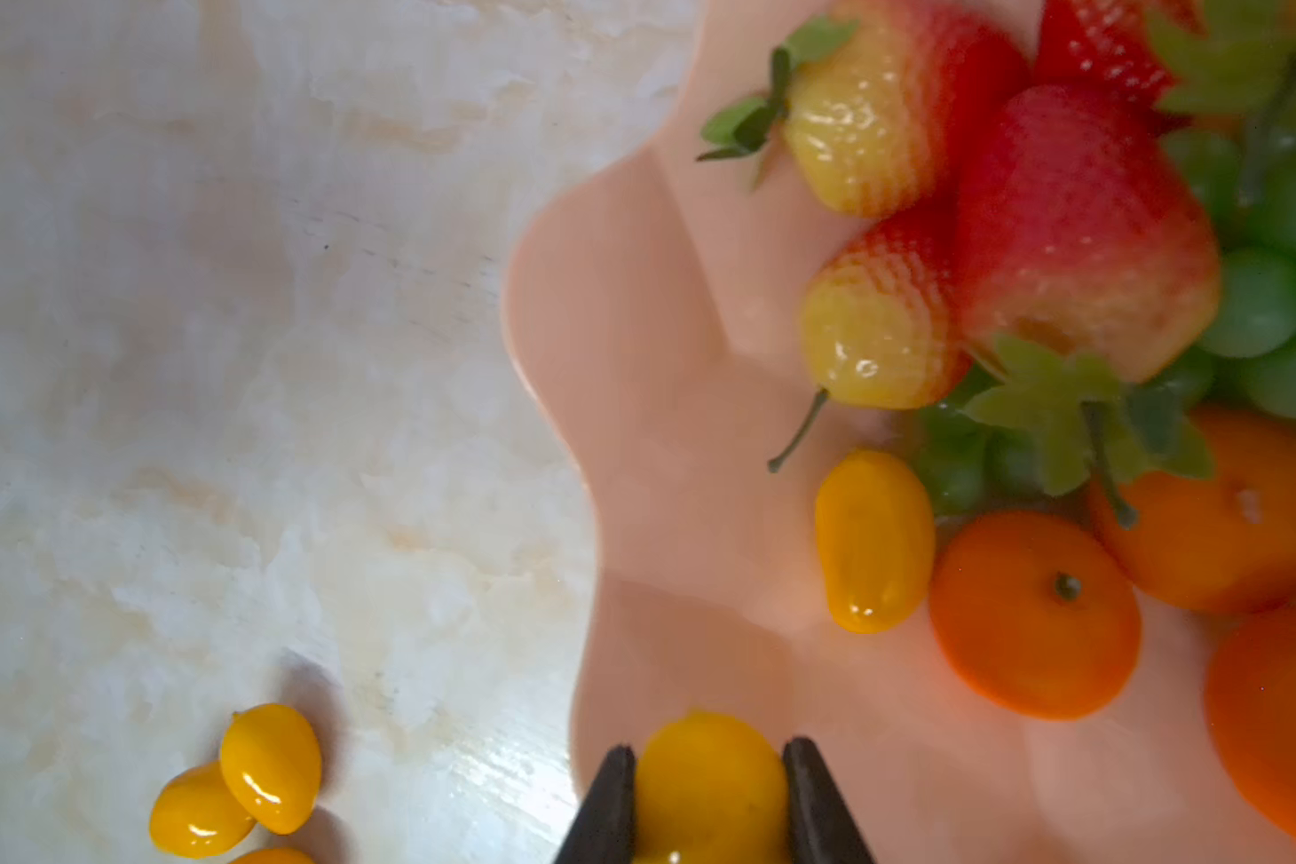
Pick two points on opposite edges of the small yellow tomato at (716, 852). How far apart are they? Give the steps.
Physical span: about 2.0 cm
Endpoints: (634, 852), (789, 852)
Span in pixels = 789 - 634 = 155 px
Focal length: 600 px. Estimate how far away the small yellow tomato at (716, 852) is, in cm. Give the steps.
Depth = focal length * physical span / span in pixels = 600 * 2.0 / 155 = 7.7 cm
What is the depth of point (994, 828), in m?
0.130
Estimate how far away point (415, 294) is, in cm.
20.7
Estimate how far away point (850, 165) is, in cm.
12.6
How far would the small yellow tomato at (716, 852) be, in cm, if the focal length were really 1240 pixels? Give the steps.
Depth = focal length * physical span / span in pixels = 1240 * 2.0 / 155 = 16.0 cm
